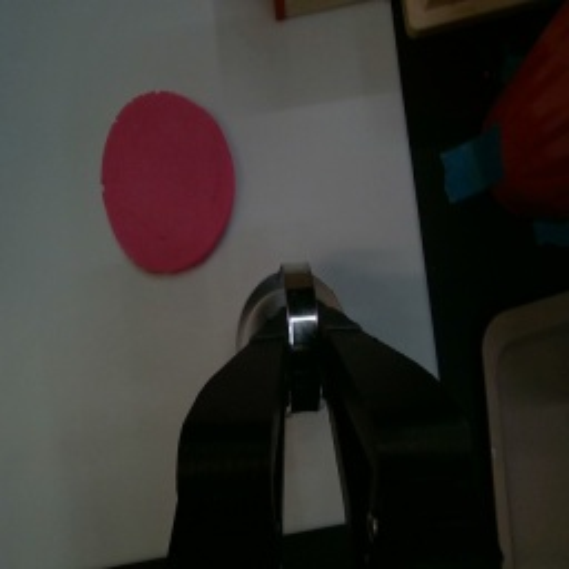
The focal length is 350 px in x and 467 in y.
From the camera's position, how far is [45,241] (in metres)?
0.212

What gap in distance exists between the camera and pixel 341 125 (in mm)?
213

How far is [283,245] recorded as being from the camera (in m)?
0.212

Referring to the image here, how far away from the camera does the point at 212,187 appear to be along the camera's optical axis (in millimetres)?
206

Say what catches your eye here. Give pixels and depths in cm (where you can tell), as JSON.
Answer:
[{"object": "cutter", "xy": [296, 314]}, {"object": "dough", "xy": [172, 183], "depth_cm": 20.6}, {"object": "board", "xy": [310, 156], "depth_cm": 21.3}]

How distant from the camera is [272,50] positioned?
21.4 centimetres

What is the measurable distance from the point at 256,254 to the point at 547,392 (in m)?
0.202

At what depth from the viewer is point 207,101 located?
214mm

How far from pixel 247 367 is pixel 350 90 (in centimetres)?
16.9

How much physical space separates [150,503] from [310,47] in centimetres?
23.0

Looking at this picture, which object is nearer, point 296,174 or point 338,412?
point 338,412

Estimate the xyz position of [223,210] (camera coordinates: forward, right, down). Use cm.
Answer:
(20.6, -3.6, -3.3)

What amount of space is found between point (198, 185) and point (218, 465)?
158mm

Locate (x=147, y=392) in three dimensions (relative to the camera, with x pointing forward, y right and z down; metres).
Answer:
(0.211, -0.083, 0.049)

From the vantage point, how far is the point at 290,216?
0.212m

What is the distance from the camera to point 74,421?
0.690ft
